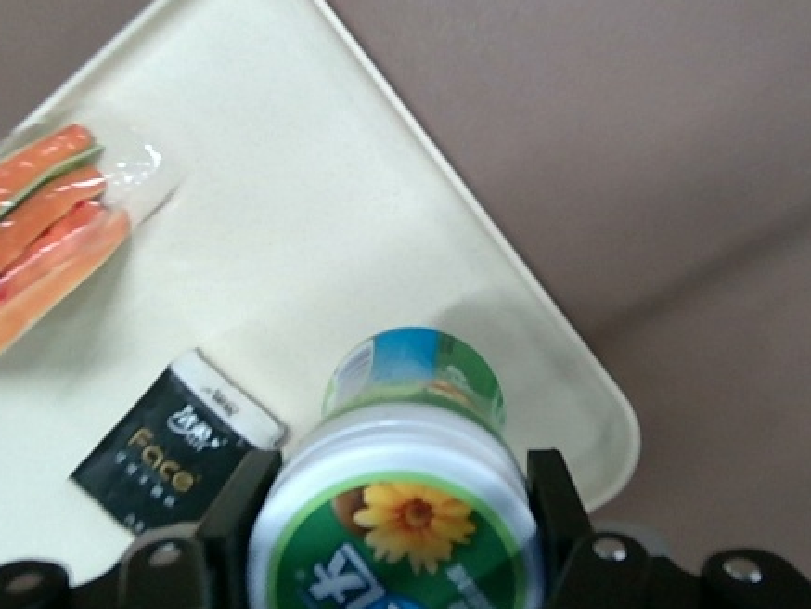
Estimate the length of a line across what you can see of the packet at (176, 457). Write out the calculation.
Physical span ≈ 7.5 cm
Edges: (119, 522), (239, 388)
Apparent span = √((239 − 119)² + (522 − 388)²) = 180 px
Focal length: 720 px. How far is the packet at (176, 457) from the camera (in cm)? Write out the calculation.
Distance from the camera = focal length × physical span ÷ apparent span = 720 × 7.5 ÷ 180 = 30.0 cm
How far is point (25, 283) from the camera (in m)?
0.253
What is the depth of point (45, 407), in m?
0.322
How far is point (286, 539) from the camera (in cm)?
12.2
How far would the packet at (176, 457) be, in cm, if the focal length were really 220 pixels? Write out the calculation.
Distance from the camera = focal length × physical span ÷ apparent span = 220 × 7.5 ÷ 180 = 9.2 cm
